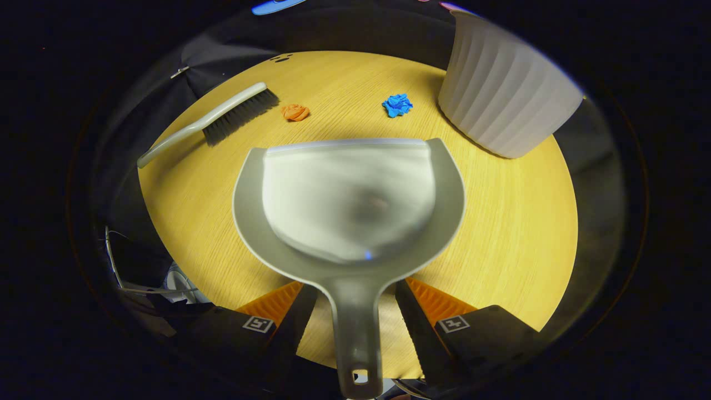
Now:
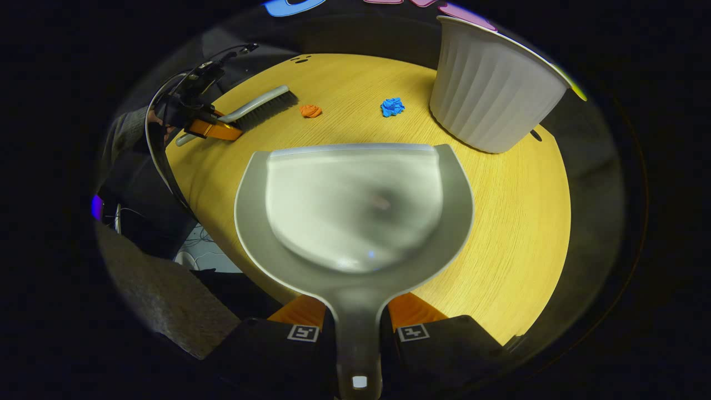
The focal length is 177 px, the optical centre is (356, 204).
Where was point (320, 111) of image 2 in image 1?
[307, 112]
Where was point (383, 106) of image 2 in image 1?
[387, 105]
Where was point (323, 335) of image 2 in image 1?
on the gripper
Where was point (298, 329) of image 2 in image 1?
on the gripper
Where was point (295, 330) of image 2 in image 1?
on the gripper
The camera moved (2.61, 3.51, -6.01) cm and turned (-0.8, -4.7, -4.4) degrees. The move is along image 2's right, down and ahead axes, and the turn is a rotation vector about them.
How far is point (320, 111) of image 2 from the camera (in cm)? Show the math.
In image 1: (307, 112)
Lens distortion: too large to triangulate
Depth ≈ 27.2 cm
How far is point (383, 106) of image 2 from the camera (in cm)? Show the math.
In image 1: (387, 105)
Lens distortion: too large to triangulate
Depth ≈ 26.5 cm
